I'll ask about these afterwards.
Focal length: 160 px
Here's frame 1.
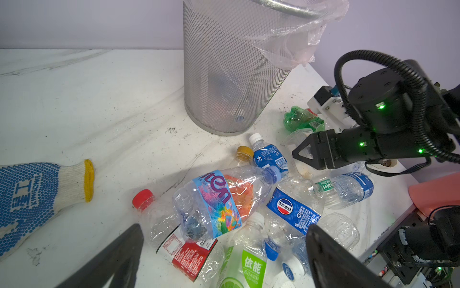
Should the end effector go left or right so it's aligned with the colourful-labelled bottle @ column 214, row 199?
Left
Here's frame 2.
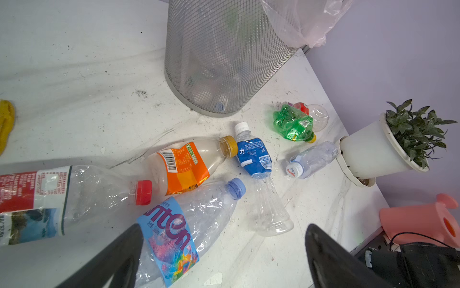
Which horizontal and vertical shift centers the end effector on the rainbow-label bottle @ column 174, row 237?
5.9 cm left; 9.2 cm down
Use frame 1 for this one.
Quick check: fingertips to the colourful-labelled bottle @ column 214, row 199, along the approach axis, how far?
12.0 cm
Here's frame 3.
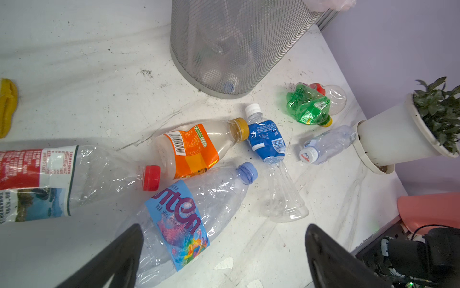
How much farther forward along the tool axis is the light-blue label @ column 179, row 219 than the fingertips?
6.6 cm
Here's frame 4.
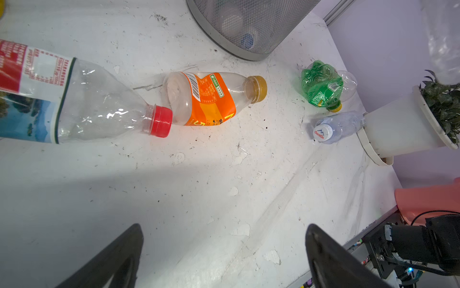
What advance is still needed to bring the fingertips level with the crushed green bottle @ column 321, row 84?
31.2 cm
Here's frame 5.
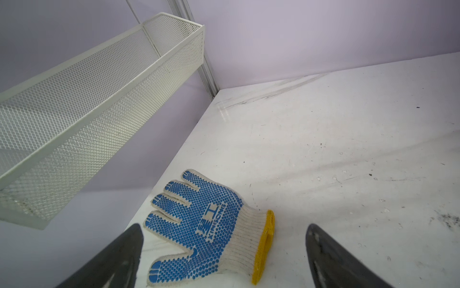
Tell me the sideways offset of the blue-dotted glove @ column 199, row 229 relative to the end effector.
3.6 cm left
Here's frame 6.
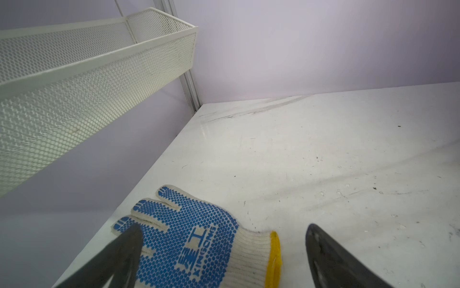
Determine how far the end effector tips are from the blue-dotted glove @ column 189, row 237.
11.9 cm
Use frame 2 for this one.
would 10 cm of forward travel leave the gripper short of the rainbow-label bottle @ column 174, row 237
Nope
